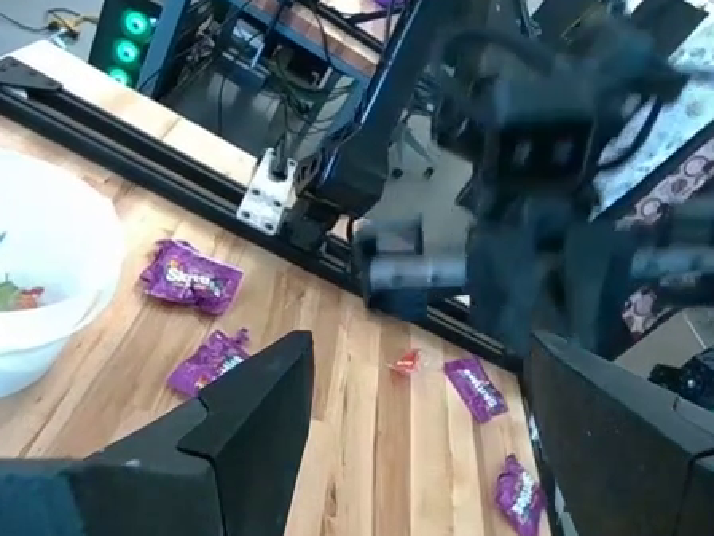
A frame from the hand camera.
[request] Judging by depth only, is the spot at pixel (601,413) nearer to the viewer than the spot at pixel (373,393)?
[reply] yes
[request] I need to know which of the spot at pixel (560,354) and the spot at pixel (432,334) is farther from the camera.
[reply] the spot at pixel (432,334)
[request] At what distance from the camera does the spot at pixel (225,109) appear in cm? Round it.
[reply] 233 centimetres
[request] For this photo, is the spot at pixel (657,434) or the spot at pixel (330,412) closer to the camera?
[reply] the spot at pixel (657,434)
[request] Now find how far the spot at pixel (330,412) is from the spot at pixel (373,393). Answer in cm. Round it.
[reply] 7 centimetres
